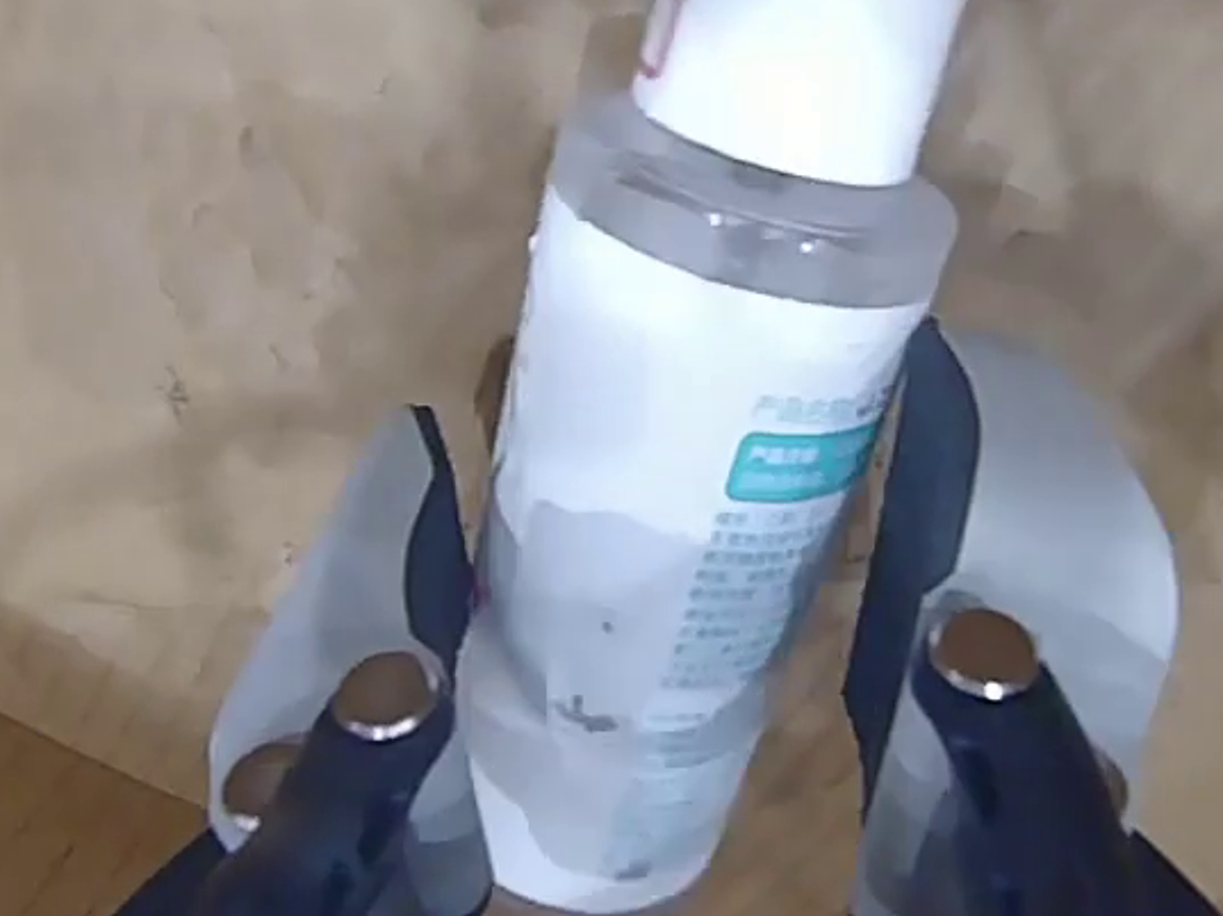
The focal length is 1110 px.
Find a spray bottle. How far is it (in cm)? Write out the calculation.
Pixel: (741, 244)
Edge pixels: (551, 171), (926, 312)
Size in pixels = √((926 − 551)² + (312 − 171)²) = 401 px
Physical size ≈ 3.5 cm
Depth = focal length × physical size ÷ size in pixels = 1110 × 3.5 ÷ 401 = 9.7 cm
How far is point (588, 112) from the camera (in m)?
0.096
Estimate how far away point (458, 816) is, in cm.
8.3
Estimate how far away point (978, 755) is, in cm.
7.6
